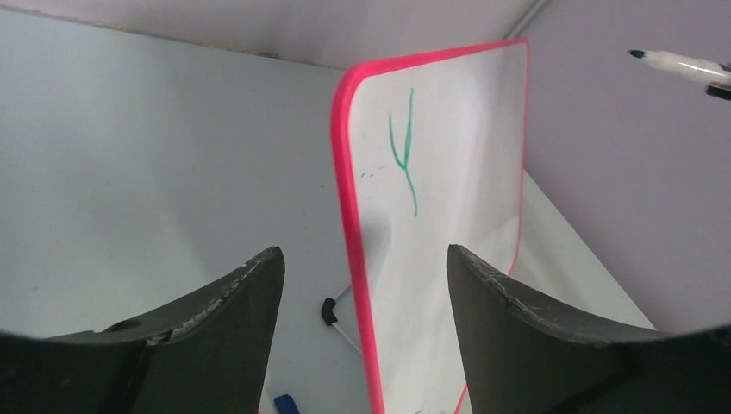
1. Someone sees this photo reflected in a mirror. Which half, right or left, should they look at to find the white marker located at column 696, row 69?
left
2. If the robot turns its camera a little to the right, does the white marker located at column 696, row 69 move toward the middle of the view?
yes
